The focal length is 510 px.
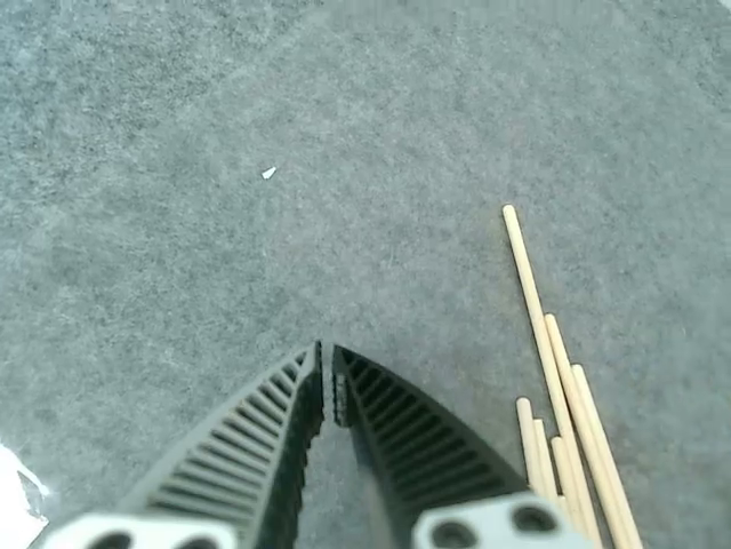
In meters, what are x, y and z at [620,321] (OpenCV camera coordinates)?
(0.124, 0.022, 0.250)

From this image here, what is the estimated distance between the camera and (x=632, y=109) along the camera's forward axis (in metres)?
0.29

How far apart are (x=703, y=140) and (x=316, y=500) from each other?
29.1 centimetres

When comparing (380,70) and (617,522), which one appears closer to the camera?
(617,522)

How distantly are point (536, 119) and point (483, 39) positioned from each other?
5.0 centimetres

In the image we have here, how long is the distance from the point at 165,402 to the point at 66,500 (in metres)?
0.04

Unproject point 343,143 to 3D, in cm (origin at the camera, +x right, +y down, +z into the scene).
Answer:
(-0.9, -5.9, 23.2)

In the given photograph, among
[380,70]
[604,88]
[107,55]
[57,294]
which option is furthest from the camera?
[604,88]

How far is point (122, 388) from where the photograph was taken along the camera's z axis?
181mm

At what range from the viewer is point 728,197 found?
0.968ft

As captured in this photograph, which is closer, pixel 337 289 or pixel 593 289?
pixel 337 289

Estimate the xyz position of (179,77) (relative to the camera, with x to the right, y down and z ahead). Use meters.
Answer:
(-0.077, -0.083, 0.217)

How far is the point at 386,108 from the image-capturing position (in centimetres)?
24.3

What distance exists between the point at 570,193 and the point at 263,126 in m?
0.15

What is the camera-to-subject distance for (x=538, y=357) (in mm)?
232

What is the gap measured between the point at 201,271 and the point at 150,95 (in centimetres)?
7.7

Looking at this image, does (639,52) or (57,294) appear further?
(639,52)

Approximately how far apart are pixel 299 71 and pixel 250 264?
0.09 meters

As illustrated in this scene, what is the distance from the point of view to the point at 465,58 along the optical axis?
26.4 cm

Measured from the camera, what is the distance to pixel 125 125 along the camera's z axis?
206 millimetres

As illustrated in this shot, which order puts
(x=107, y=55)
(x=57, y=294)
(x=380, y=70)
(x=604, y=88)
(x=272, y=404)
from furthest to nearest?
(x=604, y=88) → (x=380, y=70) → (x=107, y=55) → (x=57, y=294) → (x=272, y=404)

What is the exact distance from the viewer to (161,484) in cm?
8.5

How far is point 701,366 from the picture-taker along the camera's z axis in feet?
0.85
